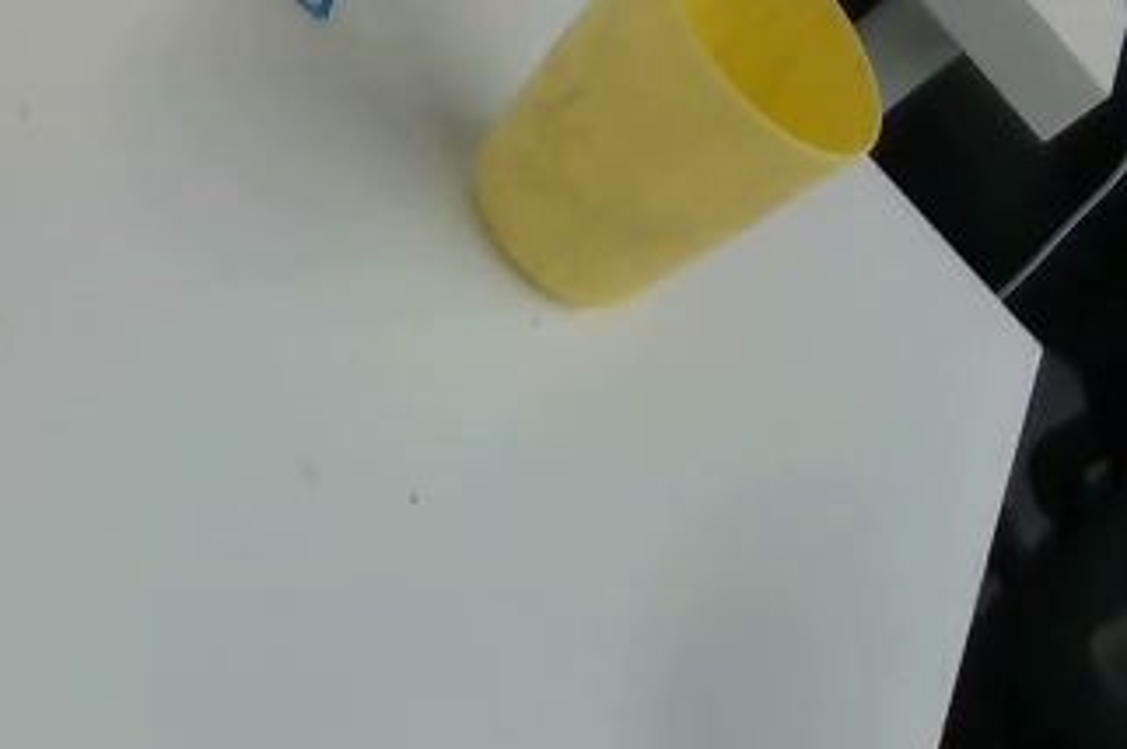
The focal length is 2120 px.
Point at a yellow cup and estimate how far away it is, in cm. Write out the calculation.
Location: (708, 85)
Opposite edges: (573, 25), (761, 213)
Size in pixels = sqrt((761 - 573)**2 + (213 - 25)**2) = 266 px
Physical size ~ 6.5 cm
Depth = focal length * physical size / size in pixels = 2120 * 6.5 / 266 = 51.8 cm
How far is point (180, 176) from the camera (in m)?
0.485
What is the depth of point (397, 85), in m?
0.568
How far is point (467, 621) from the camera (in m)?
0.473
